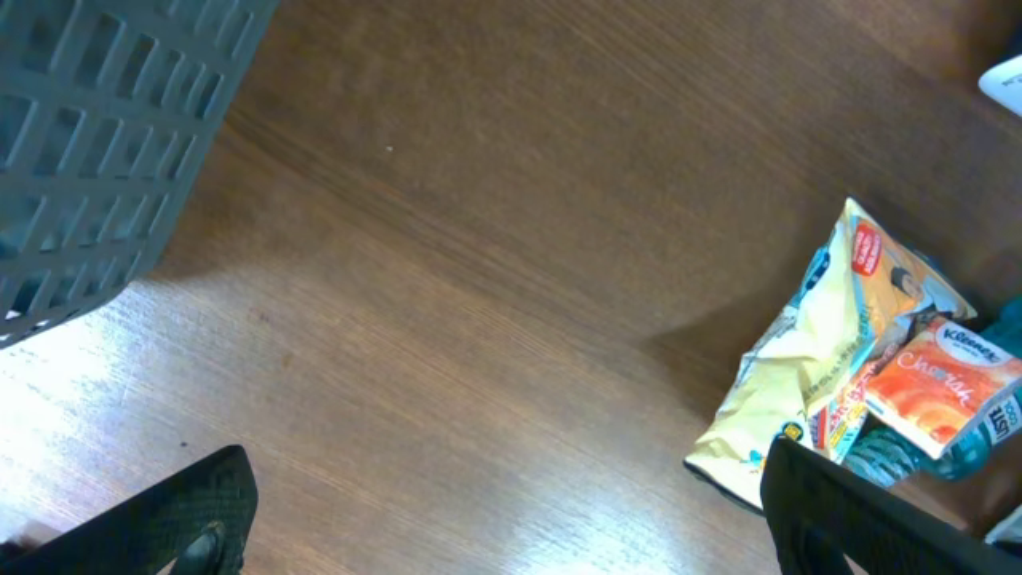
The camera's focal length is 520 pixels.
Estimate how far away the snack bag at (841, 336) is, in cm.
30.9
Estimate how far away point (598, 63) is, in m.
0.332
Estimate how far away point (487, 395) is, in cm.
35.6
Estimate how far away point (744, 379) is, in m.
0.334
